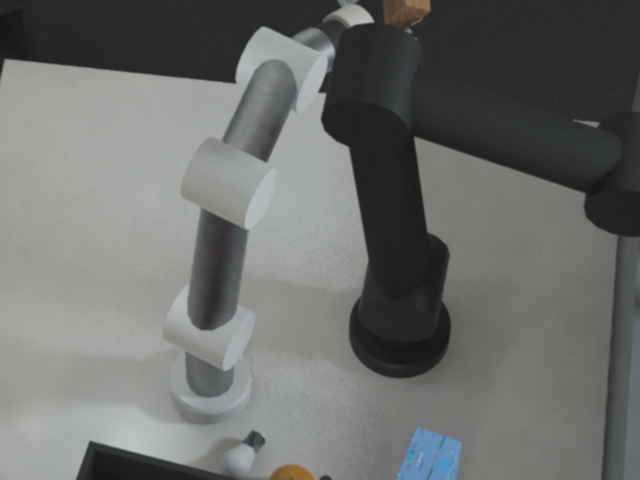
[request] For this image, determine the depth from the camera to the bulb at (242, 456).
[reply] 11.9 ft.
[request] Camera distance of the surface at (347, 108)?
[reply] 10.6 ft.
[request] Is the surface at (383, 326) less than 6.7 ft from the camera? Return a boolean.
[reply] False
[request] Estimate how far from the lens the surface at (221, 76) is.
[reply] 15.5 ft.
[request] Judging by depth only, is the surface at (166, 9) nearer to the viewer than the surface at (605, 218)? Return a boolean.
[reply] False
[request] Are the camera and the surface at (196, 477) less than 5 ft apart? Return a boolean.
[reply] False
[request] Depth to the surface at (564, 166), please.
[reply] 10.9 ft.
